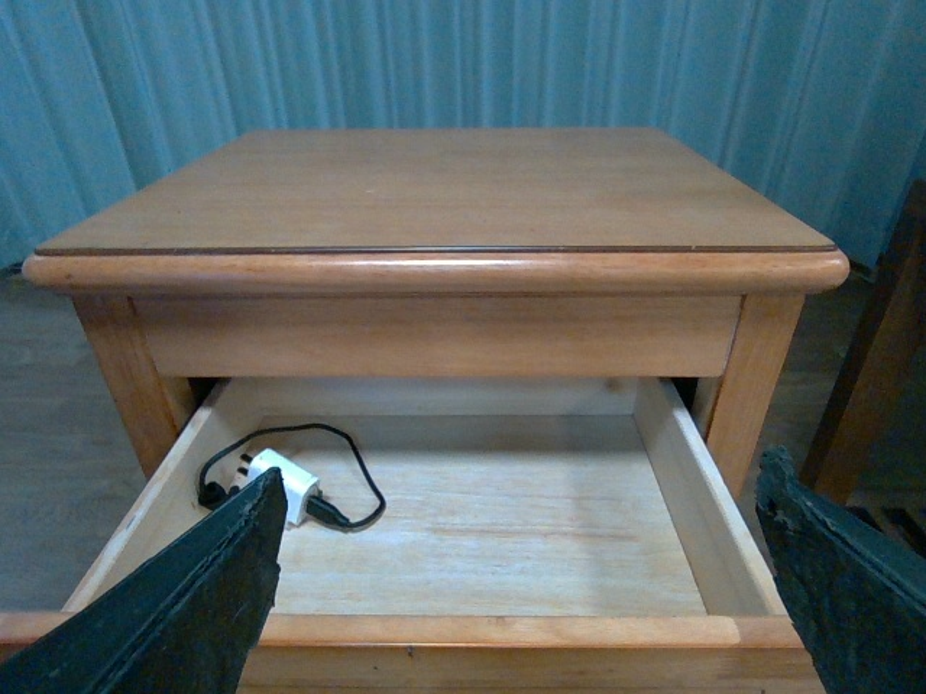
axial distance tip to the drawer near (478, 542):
8 inches.
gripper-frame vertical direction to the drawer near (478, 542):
Down.
